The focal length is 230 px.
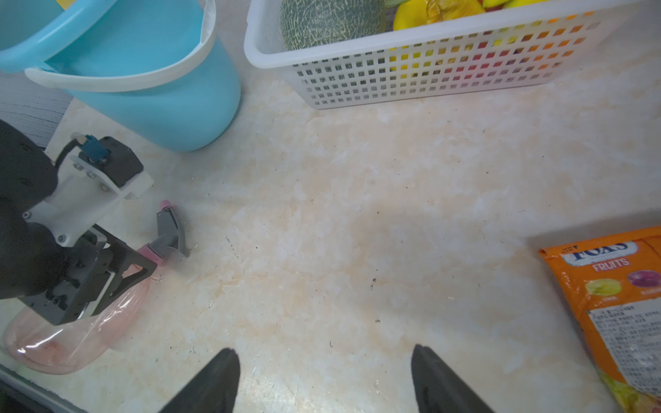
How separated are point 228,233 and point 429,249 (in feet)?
0.782

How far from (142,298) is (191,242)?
0.093m

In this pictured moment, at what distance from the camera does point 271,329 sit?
0.815ft

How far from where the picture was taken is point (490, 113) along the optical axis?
9.89 inches

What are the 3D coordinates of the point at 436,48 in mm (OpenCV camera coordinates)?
(95, -137, 199)

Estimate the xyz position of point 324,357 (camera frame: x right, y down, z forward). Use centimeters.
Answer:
(-0.1, 12.8, 22.7)

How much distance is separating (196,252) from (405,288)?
0.853 feet

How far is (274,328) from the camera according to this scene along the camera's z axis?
24.8cm

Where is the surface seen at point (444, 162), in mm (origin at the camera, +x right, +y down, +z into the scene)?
(129, -56, 249)

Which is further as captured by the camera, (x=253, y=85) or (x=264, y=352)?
(x=253, y=85)

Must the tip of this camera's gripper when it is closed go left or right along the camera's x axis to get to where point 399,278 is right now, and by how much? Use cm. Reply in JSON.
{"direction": "right", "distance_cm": 7.3}

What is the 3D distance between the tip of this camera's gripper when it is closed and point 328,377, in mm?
155

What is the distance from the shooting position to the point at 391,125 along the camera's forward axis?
0.917 feet

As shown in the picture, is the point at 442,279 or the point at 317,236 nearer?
the point at 442,279

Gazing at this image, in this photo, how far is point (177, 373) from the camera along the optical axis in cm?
26.3

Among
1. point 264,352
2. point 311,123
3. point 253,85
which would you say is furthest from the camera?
point 253,85

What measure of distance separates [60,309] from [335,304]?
0.745 feet

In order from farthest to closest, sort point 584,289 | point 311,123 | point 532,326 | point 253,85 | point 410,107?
point 253,85, point 311,123, point 410,107, point 532,326, point 584,289

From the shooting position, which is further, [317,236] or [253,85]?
[253,85]

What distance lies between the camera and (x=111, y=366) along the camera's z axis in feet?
0.946

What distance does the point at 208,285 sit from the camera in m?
0.284

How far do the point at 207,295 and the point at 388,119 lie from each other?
0.973 ft

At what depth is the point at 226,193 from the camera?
0.318 metres

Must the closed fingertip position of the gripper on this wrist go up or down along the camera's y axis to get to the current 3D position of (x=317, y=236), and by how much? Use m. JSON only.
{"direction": "up", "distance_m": 0.031}

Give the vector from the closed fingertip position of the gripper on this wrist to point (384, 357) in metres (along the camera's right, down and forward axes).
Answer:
(0.054, 0.069, 0.119)

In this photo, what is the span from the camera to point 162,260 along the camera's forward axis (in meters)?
0.299

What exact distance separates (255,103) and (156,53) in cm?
13.7
